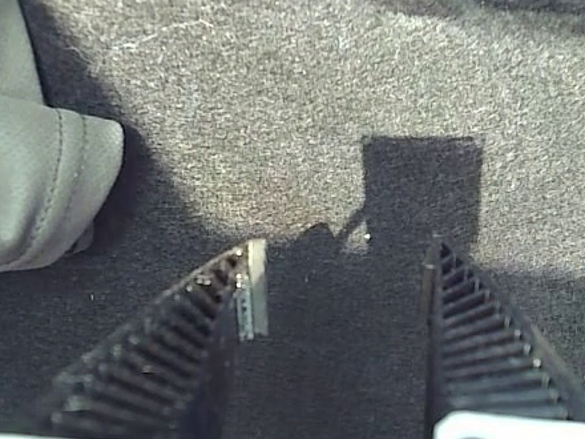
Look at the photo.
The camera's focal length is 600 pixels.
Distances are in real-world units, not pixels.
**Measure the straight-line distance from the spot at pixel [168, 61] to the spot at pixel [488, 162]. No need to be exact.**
Looks like 4 inches.

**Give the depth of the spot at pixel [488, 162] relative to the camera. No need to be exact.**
I'd estimate 7 inches.

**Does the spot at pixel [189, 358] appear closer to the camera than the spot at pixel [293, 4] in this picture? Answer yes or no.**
Yes

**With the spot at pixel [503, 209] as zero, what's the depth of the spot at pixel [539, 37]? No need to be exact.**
My estimate is -1 inch.

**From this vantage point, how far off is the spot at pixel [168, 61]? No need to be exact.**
Roughly 6 inches from the viewpoint.

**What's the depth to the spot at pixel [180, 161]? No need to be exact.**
About 7 inches.

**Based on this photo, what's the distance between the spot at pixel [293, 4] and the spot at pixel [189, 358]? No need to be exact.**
The distance is about 4 inches.

